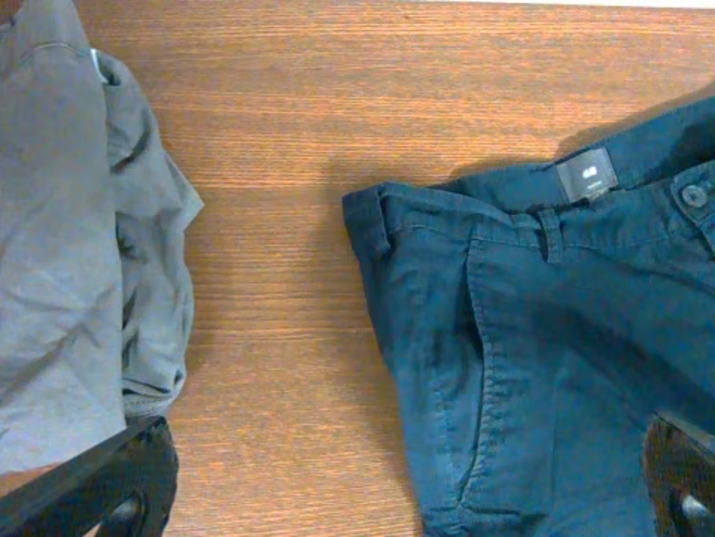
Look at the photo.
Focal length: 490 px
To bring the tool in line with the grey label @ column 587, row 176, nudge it right.
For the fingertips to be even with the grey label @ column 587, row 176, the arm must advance 26.9 cm.
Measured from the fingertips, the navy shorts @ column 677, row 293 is 30.8 cm away.
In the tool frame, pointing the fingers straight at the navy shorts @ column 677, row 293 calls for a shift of 18.6 cm to the right and 9.2 cm down.
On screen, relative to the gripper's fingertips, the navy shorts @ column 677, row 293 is higher.
